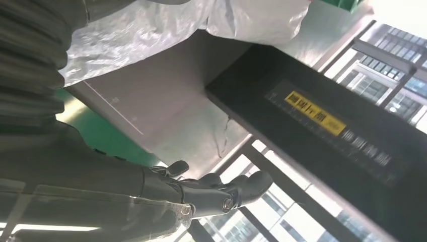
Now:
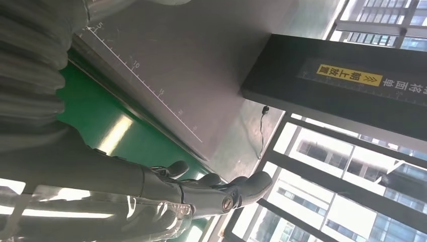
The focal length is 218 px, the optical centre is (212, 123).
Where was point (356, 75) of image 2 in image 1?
[321, 116]
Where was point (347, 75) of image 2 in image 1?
[312, 112]
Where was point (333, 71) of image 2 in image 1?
[302, 103]
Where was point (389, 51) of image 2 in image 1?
[364, 102]
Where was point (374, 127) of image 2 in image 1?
[318, 178]
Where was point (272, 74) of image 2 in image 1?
[242, 84]
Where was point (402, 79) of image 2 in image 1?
[363, 136]
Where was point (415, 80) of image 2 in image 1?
[375, 142]
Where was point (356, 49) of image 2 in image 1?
[334, 87]
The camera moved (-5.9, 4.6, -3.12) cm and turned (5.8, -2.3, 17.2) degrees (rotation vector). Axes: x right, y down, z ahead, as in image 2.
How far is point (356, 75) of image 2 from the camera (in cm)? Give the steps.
In image 1: (321, 116)
Lens distortion: small
With the camera's turn undone = (321, 116) rotated by (-5.8, 2.3, -17.2) degrees = (328, 104)
Disparity in y = 104 - 75 = 29 px
Pixels from centre = 104 - 123 = -19 px
Depth = (focal length * move down - pixels from centre * move ahead) / disparity = (218 * 4.6 - (-19) * (-3.12)) / 29 = (1002.8 - 59.28) / 29 = 943.52 / 29 = 32.5 cm
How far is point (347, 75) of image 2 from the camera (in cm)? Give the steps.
In image 1: (312, 112)
Lens distortion: small
With the camera's turn undone = (312, 112) rotated by (-5.8, 2.3, -17.2) degrees = (317, 103)
Disparity in x = 317 - 347 = -30 px
Pixels from centre = 317 - 212 = 105 px
Depth = (focal length * move right - pixels from centre * move ahead) / disparity = (218 * (-5.9) - 105 * (-3.12)) / (-30) = (-1286.2 - (-327.6)) / (-30) = -958.6 / (-30) = 32.0 cm
